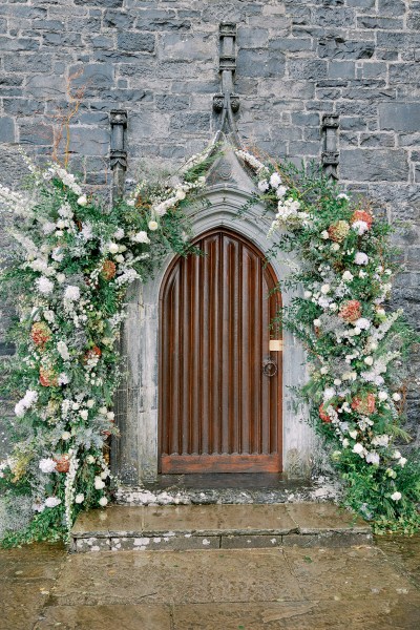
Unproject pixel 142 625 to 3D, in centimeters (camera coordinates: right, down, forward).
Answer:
(-35, 163, 327)

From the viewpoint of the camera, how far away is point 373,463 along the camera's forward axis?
4766 millimetres

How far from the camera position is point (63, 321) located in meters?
4.64

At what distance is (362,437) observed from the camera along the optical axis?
4.85 metres

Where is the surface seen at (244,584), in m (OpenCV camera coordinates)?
(0.21, 1.62, 3.75)

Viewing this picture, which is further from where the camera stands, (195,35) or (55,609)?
(195,35)

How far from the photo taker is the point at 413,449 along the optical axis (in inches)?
214

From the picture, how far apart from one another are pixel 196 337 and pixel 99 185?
157 cm

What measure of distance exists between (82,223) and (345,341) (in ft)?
7.34

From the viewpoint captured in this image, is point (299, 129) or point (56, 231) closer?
point (56, 231)

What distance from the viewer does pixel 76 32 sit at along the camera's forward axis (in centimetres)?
542

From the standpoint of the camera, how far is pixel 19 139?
538cm

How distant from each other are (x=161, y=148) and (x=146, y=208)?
0.81 metres

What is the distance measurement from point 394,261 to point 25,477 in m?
3.55

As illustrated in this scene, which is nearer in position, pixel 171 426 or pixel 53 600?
pixel 53 600

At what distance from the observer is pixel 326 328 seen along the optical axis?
16.1ft

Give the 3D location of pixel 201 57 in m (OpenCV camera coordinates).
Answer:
(-0.08, -2.27, 5.49)

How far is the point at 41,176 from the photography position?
4.88 m

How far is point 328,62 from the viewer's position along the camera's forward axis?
555 cm

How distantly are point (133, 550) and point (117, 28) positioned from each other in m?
4.27

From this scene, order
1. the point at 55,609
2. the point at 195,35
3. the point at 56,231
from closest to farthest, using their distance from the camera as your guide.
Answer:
the point at 55,609
the point at 56,231
the point at 195,35

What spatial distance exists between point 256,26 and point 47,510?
14.5 ft

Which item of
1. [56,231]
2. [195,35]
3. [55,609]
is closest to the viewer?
[55,609]
